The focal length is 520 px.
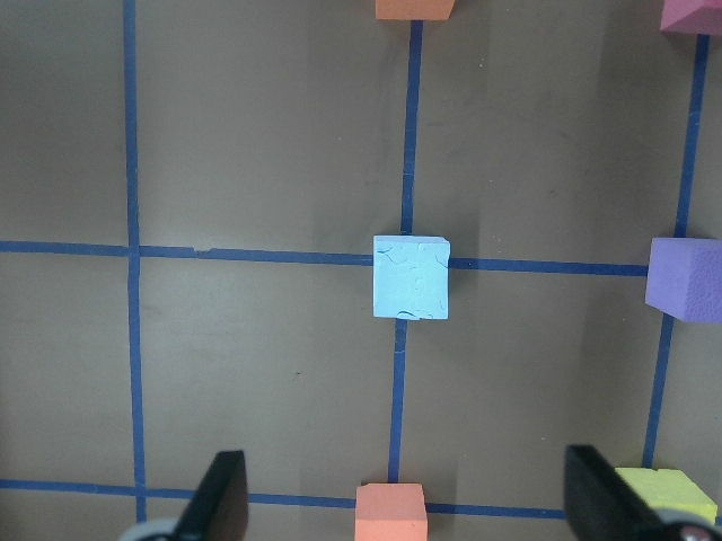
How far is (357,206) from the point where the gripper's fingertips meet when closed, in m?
0.319

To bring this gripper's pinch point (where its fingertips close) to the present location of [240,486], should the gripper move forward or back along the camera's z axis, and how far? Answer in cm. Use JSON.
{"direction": "back", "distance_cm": 2.1}

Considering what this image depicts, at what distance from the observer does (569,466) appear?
14.1 cm

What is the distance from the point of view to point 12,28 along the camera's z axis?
444 mm

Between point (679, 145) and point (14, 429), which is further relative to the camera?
point (14, 429)

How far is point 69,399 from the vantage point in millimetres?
497

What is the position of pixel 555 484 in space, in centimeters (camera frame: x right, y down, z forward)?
(18.1, 20.2, 49.4)

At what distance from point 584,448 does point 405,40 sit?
1.243 feet

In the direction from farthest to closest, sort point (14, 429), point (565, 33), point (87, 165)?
1. point (14, 429)
2. point (87, 165)
3. point (565, 33)

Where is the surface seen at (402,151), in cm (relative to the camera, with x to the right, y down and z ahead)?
(3.3, -10.2, 44.9)

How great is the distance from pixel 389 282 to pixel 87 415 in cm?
32.5

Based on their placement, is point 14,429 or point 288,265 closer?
point 288,265

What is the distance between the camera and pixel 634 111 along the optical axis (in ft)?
1.433

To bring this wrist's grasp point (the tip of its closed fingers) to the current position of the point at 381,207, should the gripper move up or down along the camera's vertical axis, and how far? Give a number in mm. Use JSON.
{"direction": "up", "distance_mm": 112}

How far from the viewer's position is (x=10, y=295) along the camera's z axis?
48.2 centimetres

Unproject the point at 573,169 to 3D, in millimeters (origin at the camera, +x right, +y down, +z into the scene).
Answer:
(179, -86, 447)

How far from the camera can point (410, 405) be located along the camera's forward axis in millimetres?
486

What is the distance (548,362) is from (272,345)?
25.2 centimetres

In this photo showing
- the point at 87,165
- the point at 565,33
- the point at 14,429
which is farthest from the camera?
the point at 14,429

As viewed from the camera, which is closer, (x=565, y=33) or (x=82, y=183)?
(x=565, y=33)

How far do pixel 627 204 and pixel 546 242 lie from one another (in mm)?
75

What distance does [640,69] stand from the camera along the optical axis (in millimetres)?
431

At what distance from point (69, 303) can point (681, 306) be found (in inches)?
20.54

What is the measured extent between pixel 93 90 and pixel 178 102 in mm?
75

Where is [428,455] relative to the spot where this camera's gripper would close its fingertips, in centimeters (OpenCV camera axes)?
(4.9, 11.7, 33.4)

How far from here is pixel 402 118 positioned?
0.444 m

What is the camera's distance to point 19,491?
515 mm
